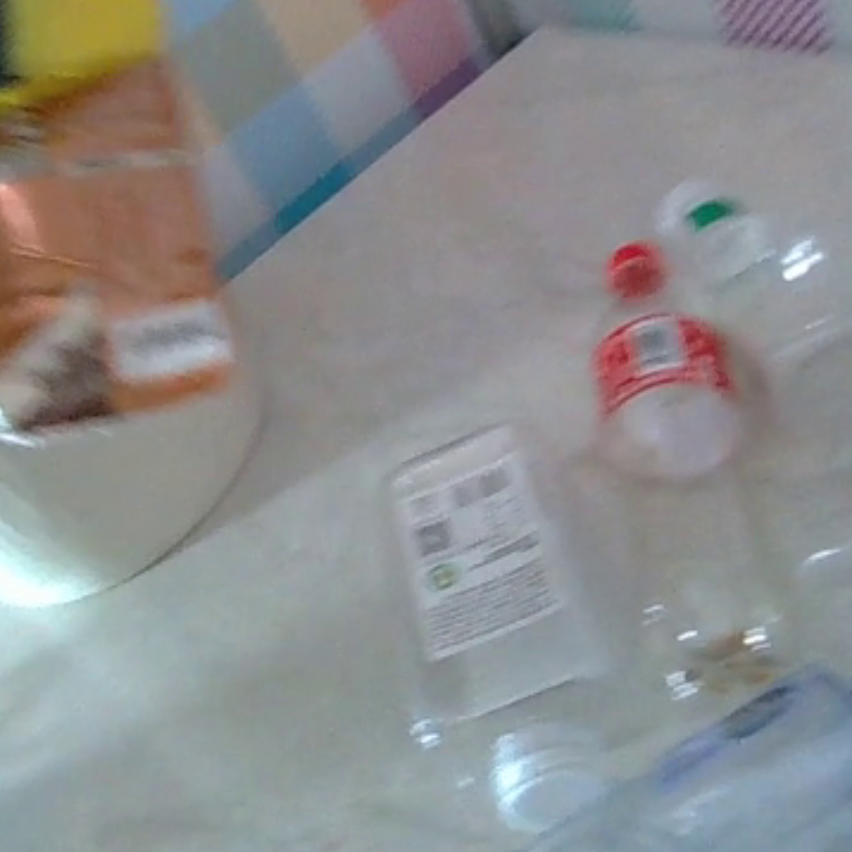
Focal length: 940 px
(1) If this image were displayed normally, would the shiny copper-orange label at 79,262 show up on the right or left half?
Solution: left
(2) To drag the large round pale cream bin at 103,500 toward the middle of the image, which side of it do you hold, right or left?
Solution: right
(3) Does the shiny copper-orange label at 79,262 fall inside the right half of the frame?
Solution: no
(4) If a radar at the camera scanned the scene, which of the white printed label at 479,560 or the shiny copper-orange label at 79,262 would give the longer echo delay?
Solution: the white printed label
